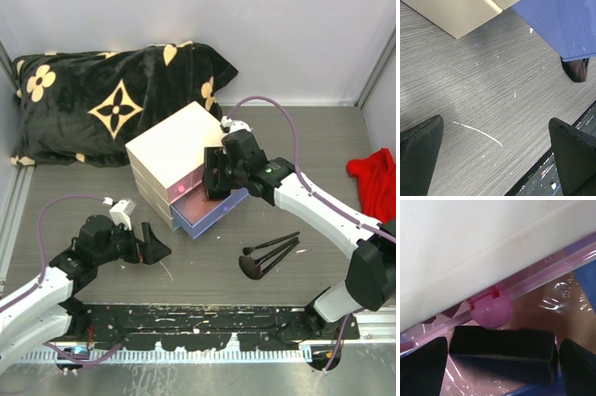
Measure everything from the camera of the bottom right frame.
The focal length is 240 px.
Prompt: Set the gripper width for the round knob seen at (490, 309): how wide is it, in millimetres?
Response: About 19 mm across.

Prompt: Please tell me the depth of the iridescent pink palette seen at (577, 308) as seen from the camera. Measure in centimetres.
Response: Approximately 19.6 cm.

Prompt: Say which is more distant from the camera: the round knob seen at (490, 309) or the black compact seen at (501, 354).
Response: The black compact sits farther back.

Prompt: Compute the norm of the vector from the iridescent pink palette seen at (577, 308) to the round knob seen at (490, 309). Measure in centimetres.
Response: They're about 11.3 cm apart.

